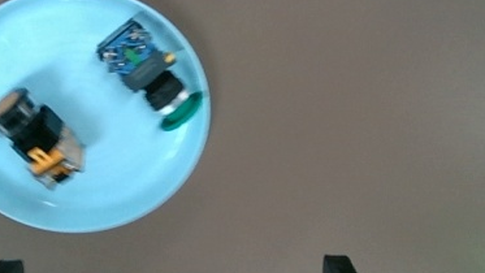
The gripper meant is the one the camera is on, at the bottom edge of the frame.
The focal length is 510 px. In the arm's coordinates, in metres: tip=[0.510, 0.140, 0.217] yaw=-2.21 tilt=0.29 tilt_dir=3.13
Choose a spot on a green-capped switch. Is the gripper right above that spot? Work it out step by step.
Green-capped switch: pixel (147, 73)
Spot straight below the gripper: (143, 83)
Gap right in the picture: about 0.002 m
Gap up in the picture: about 0.007 m
Picture right, in the arm's axes = (cos(yaw), sin(yaw)) = (cos(-2.21), sin(-2.21)) = (-0.597, -0.803)
Picture up, in the arm's axes = (-sin(yaw), cos(yaw)) = (0.803, -0.597)
Move = gap right * picture right + gap up * picture up = 0.002 * (-0.597, -0.803) + 0.007 * (0.803, -0.597) = (0.004, -0.006) m
Target = tip + move = (0.510, 0.140) + (0.004, -0.006) = (0.514, 0.134) m
Length of the move = sqrt(0.004^2 + (-0.006)^2) = 0.007 m
Lined up (within 0.02 m)? 0.007 < 0.02, so yes
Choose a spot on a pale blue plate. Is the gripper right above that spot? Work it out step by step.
Pale blue plate: pixel (72, 107)
Spot straight below the gripper: (143, 83)
Gap right in the picture: about -0.052 m
Gap up in the picture: about -0.024 m
Picture right, in the arm's axes = (cos(yaw), sin(yaw)) = (cos(-2.21), sin(-2.21)) = (-0.597, -0.803)
Picture up, in the arm's axes = (-sin(yaw), cos(yaw)) = (0.803, -0.597)
Move = gap right * picture right + gap up * picture up = -0.052 * (-0.597, -0.803) + (-0.024) * (0.803, -0.597) = (0.012, 0.056) m
Target = tip + move = (0.510, 0.140) + (0.012, 0.056) = (0.522, 0.196) m
Length of the move = sqrt(0.012^2 + 0.056^2) = 0.057 m
Lined up (within 0.02 m)? 0.057 >= 0.02, so no
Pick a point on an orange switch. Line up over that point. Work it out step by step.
Orange switch: pixel (34, 137)
Spot straight below the gripper: (143, 83)
Gap right in the picture: about -0.074 m
Gap up in the picture: about -0.029 m
Picture right, in the arm's axes = (cos(yaw), sin(yaw)) = (cos(-2.21), sin(-2.21)) = (-0.597, -0.803)
Picture up, in the arm's axes = (-sin(yaw), cos(yaw)) = (0.803, -0.597)
Move = gap right * picture right + gap up * picture up = -0.074 * (-0.597, -0.803) + (-0.029) * (0.803, -0.597) = (0.021, 0.077) m
Target = tip + move = (0.510, 0.140) + (0.021, 0.077) = (0.531, 0.217) m
Length of the move = sqrt(0.021^2 + 0.077^2) = 0.080 m
Lined up to begin with (within 0.02 m)? 0.080 >= 0.02, so no
